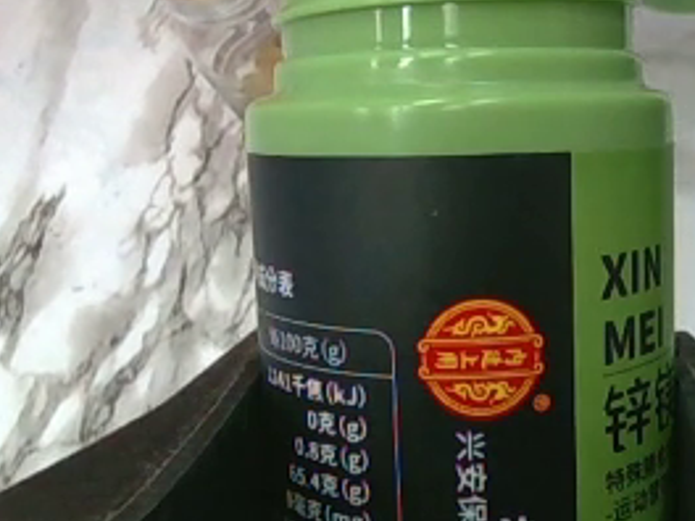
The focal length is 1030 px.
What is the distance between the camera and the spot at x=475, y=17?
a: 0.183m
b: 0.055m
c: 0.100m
c
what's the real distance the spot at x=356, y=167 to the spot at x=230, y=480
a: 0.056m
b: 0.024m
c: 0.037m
c
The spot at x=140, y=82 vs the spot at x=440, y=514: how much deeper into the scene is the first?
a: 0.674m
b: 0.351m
b
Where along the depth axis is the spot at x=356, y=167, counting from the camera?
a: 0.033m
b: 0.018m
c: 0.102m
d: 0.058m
c
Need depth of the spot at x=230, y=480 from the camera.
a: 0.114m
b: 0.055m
a
